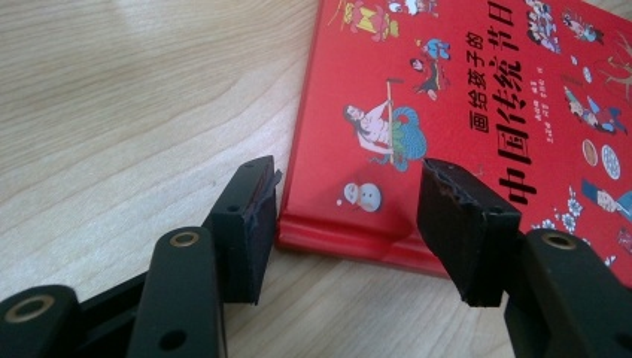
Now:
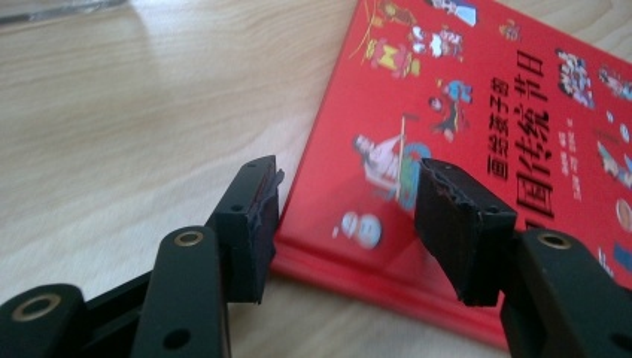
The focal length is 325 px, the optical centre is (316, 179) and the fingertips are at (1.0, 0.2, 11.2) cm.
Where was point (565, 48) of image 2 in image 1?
out of view
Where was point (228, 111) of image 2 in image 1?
[201, 60]
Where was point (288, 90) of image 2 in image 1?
[260, 38]
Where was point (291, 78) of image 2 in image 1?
[262, 26]
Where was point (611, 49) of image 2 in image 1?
out of view
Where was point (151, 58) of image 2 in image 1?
[115, 9]
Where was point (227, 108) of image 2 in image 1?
[200, 57]
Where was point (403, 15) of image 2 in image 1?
out of view
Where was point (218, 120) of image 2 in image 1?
[192, 69]
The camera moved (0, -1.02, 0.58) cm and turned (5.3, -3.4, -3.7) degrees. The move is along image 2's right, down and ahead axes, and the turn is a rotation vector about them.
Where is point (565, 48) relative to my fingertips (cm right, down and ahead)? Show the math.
Same point in image 1: out of view, so can't triangulate
Depth ≈ 18.5 cm
Right of the camera ≈ 14.4 cm
Down from the camera ≈ -7.5 cm
From the fingertips = (right, down, depth) − fingertips = (14.4, -7.5, 18.5) − (1.0, 0.2, 11.2) = (13.4, -7.7, 7.3) cm
Would the fingertips close on that exact spot? no
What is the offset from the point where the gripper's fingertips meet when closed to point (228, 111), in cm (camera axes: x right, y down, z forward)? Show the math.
Same point in image 1: (201, 60)
Lens distortion: small
Without the rotation = (201, 60) rotated by (-5.3, 3.4, 3.7) degrees = (232, 89)
Disparity in y = 89 − 111 = -22 px
Pixels from centre = 89 − 179 = -90 px
Depth = (focal length × move down − pixels from centre × move ahead) / disparity = (325 × (-1.02) − (-90) × 0.58) / (-22) = (-331.5 − (-52.2)) / (-22) = -279.3 / (-22) = 12.7 cm
Right of the camera = (x − centre x) × depth / focal length = (228 − 316) × 12.7 / 325 = -3.4 cm
Down from the camera = (y − centre y) × depth / focal length = (111 − 179) × 12.7 / 325 = -2.7 cm
From the fingertips = (right, down, depth) − fingertips = (-3.4, -2.7, 12.7) − (1.0, 0.2, 11.2) = (-4.4, -2.9, 1.5) cm
Would the fingertips close on that exact spot? no
